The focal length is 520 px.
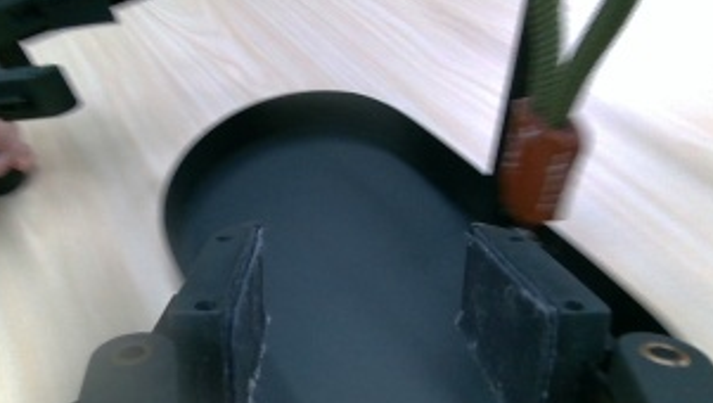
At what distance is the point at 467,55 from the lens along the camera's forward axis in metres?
0.390

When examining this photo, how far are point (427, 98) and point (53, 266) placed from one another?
25.8 cm

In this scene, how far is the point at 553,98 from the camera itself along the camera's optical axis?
19.2cm

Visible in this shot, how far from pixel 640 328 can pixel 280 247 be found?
0.172 meters

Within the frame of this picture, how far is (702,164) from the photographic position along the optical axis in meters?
0.308

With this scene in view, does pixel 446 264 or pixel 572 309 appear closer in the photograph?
pixel 572 309

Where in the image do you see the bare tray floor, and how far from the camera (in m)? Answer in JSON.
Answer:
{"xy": [363, 292], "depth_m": 0.258}

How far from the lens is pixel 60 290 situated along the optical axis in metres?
0.268

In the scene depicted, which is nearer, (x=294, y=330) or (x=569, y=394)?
(x=569, y=394)

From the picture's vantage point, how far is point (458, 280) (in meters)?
0.259

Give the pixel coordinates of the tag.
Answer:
(536, 171)

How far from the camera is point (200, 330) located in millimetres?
70

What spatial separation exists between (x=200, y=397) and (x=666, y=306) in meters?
0.246

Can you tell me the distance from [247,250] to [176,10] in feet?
1.421

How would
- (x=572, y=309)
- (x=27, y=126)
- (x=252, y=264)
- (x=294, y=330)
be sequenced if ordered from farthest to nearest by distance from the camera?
(x=27, y=126)
(x=294, y=330)
(x=252, y=264)
(x=572, y=309)

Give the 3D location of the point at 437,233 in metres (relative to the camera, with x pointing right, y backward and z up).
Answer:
(0.043, -0.280, -0.017)

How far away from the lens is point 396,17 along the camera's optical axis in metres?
0.431

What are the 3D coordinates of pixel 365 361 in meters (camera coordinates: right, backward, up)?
(0.004, -0.234, -0.074)

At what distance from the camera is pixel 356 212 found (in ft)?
0.957
